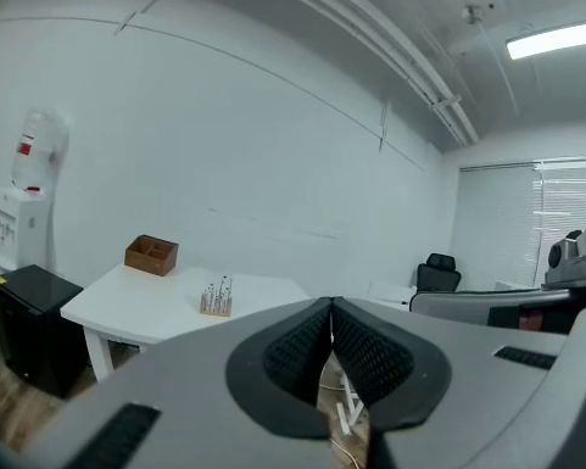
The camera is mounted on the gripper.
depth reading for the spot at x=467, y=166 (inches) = 64.0
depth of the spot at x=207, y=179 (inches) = 43.2
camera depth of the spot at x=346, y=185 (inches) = 57.3
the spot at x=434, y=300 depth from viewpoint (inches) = 3.6
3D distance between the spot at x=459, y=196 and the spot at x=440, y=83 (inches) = 57.4
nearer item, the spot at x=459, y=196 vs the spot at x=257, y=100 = spot at x=257, y=100
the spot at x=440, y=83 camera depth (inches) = 39.8
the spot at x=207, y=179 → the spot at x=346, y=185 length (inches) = 41.3
